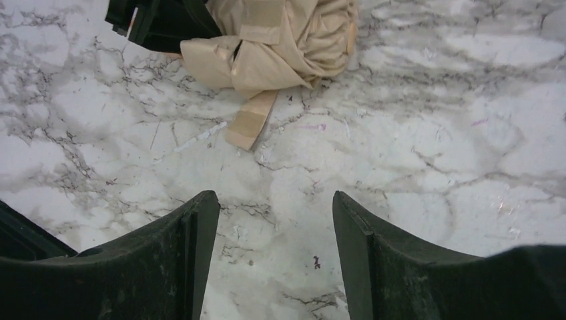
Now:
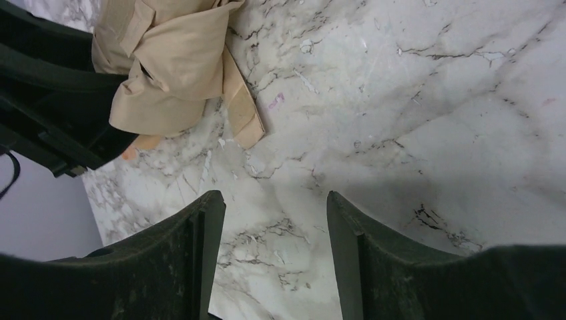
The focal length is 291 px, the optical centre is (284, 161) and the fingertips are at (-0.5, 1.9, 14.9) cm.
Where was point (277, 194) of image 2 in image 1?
[273, 184]
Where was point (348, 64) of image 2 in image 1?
[381, 138]
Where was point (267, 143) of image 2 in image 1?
[290, 147]
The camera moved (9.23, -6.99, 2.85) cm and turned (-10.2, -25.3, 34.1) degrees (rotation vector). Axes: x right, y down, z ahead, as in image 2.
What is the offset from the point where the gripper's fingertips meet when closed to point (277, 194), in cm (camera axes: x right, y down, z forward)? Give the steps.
Same point in image 1: (273, 184)
Lens distortion: small
Without the rotation = (273, 184) rotated by (10.2, 25.3, -34.1) degrees = (401, 96)
Parallax in x = 401 - 277 = 124 px
Pixels from centre = 401 - 284 = 117 px
Depth = (focal length * move right - pixels from centre * move ahead) / parallax = (291 * 9.23 - 117 * 2.85) / 124 = (2685.93 - 333.45) / 124 = 2352.48 / 124 = 19.0 cm
Right of the camera = (x - centre x) * depth / focal length = (277 - 284) * 19.0 / 291 = -0.5 cm
Down from the camera = (y - centre y) * depth / focal length = (194 - 161) * 19.0 / 291 = 2.2 cm
Offset = (right, down, depth) - fingertips = (-0.5, 2.2, 19.0) - (-0.5, 1.9, 14.9) = (0.0, 0.3, 4.1) cm
Would the fingertips close on that exact spot? no
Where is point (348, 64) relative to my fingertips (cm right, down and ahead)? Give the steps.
Same point in image 1: (381, 138)
Lens distortion: small
Without the rotation = (381, 138) rotated by (10.2, 25.3, -34.1) degrees = (501, -43)
Parallax in x = 501 - 348 = 153 px
Pixels from centre = 501 - 284 = 217 px
Depth = (focal length * move right - pixels from centre * move ahead) / parallax = (291 * 9.23 - 217 * 2.85) / 153 = (2685.93 - 618.45) / 153 = 2067.48 / 153 = 13.5 cm
Right of the camera = (x - centre x) * depth / focal length = (348 - 284) * 13.5 / 291 = 3.0 cm
Down from the camera = (y - centre y) * depth / focal length = (64 - 161) * 13.5 / 291 = -4.5 cm
Offset = (right, down, depth) - fingertips = (3.0, -4.5, 13.5) - (-0.5, 1.9, 14.9) = (3.5, -6.4, -1.4) cm
Would the fingertips close on that exact spot? no
